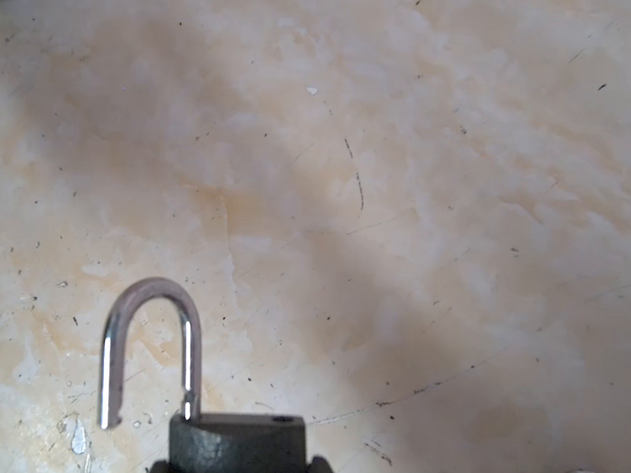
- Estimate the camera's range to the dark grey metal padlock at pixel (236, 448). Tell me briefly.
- Roughly 0.083 m from the viewpoint.
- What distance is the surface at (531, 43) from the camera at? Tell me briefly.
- 0.314 m.
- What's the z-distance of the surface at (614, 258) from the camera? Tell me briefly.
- Looks like 0.269 m.
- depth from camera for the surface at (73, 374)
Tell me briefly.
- Depth: 0.201 m.
